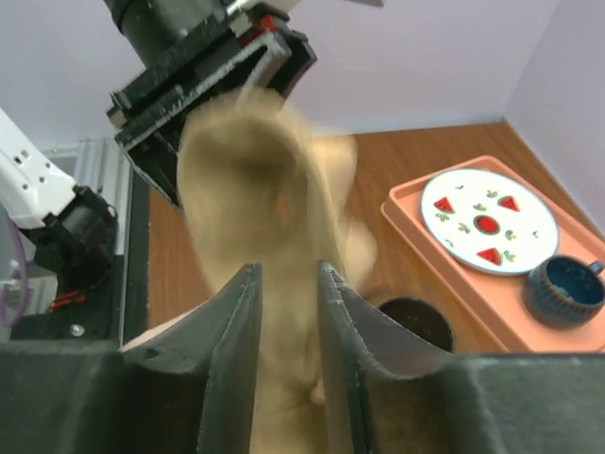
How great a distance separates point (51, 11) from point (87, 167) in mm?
239

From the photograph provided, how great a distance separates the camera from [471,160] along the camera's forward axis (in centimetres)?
74.5

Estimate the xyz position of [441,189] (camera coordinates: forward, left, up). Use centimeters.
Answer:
(70.1, -22.1, 6.0)

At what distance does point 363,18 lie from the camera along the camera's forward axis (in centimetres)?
69.3

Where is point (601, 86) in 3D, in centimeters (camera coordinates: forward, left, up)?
(68.5, -46.9, 22.1)

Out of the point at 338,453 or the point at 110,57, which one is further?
the point at 110,57

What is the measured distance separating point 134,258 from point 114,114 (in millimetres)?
437

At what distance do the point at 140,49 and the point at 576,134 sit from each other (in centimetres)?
75.6

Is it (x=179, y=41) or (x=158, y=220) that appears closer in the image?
(x=179, y=41)

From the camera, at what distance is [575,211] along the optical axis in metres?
0.73

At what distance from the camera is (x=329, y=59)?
73.8 centimetres

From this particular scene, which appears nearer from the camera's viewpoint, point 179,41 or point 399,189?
point 179,41

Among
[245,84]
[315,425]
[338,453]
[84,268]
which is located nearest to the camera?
[338,453]

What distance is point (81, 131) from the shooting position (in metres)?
0.75

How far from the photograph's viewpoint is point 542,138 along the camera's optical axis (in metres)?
0.81

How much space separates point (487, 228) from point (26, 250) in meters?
0.66

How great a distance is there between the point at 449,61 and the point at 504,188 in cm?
25.6

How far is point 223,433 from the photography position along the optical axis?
7.2cm

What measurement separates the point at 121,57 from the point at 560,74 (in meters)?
0.74

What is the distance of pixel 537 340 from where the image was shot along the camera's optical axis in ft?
1.82

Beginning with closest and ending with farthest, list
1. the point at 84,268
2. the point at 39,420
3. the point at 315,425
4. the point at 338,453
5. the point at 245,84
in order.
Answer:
the point at 39,420, the point at 338,453, the point at 315,425, the point at 245,84, the point at 84,268

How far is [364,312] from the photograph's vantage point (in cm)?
9.9

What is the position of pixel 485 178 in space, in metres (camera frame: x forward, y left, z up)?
(0.726, -0.303, 0.081)
